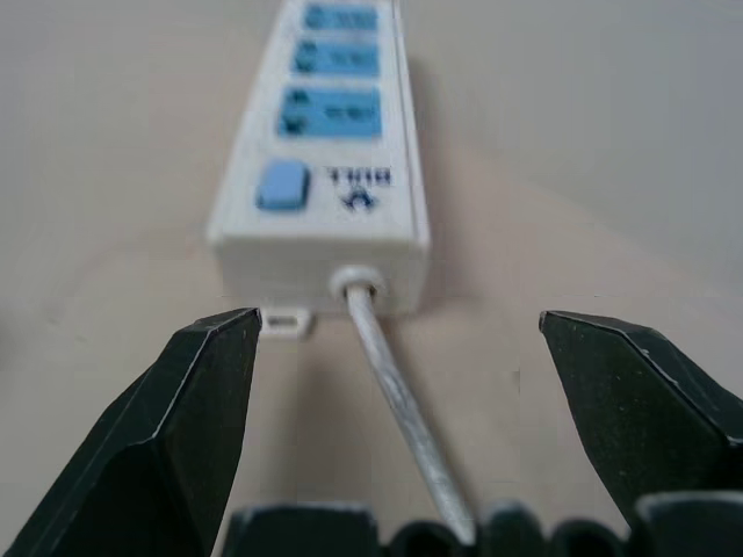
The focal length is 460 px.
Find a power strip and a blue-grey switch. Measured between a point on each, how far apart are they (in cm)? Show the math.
Power strip: pixel (318, 214), depth ≈ 12.0 cm
Blue-grey switch: pixel (285, 182), depth ≈ 12.1 cm
Difference across the image ≈ 1.3 cm
Depth difference = 12.1 - 12.0 = 0.1 cm
Straight-line distance = √(difference across the image² + depth difference²) = √(1.3² + 0.1²) = 1.3 cm
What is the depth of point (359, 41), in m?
0.182
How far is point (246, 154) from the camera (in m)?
0.133
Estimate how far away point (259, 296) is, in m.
0.133
